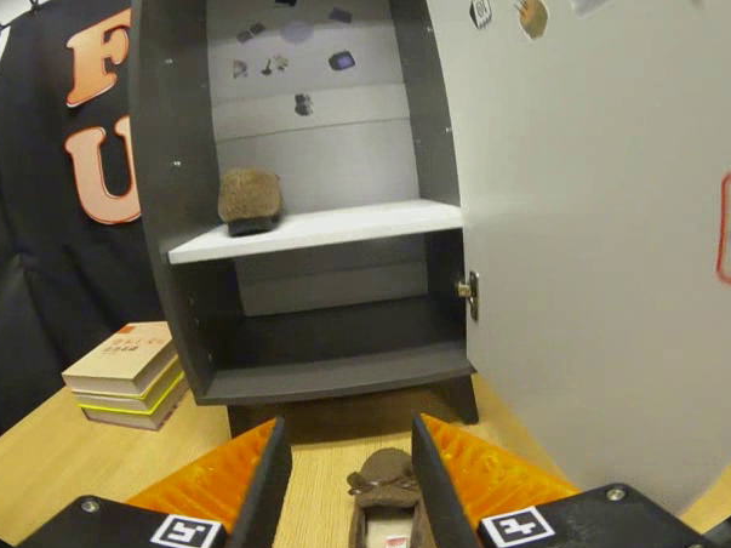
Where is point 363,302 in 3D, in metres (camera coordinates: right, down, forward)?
(-0.004, 0.057, 0.691)

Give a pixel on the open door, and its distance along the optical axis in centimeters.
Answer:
[624, 205], 17.2 centimeters

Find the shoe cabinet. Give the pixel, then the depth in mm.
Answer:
(296, 170), 644 mm

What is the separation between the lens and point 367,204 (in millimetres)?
675

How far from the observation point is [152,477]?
419 mm

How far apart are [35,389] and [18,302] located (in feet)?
0.932

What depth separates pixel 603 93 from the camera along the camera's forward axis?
0.527ft

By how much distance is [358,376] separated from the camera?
1.522 ft

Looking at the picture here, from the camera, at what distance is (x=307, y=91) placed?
0.610m

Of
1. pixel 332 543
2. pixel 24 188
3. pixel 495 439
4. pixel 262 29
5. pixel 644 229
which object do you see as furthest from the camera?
pixel 24 188

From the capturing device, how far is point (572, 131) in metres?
0.199

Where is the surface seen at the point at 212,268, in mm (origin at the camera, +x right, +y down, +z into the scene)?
(-222, -8, 550)

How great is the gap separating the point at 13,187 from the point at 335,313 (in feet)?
3.222

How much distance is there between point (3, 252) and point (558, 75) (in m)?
1.237

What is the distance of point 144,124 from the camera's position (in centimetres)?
34.9

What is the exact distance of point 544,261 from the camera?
0.266 meters

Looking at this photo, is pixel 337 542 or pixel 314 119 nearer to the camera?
pixel 337 542

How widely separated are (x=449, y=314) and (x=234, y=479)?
0.521 meters

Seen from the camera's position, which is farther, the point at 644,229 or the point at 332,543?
the point at 332,543
